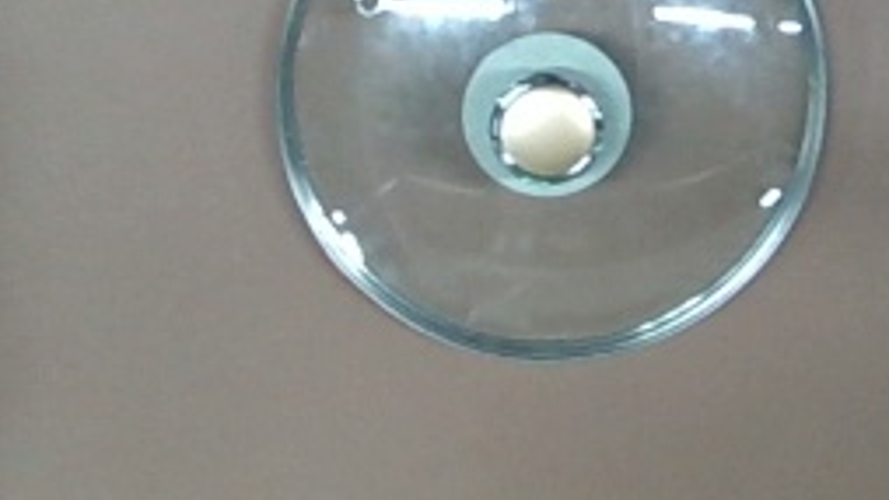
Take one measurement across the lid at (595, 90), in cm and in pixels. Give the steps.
True size: about 24.2 cm
Endpoints: (278, 90), (824, 90)
Size in pixels = 824 - 278 = 546 px
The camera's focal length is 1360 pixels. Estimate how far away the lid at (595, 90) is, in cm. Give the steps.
Distance = focal length * true size / size in pixels = 1360 * 24.2 / 546 = 60.3 cm
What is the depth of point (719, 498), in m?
0.636
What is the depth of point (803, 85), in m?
0.600
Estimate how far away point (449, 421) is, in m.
0.632
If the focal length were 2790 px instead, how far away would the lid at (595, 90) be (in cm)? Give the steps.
Distance = focal length * true size / size in pixels = 2790 * 24.2 / 546 = 123.7 cm
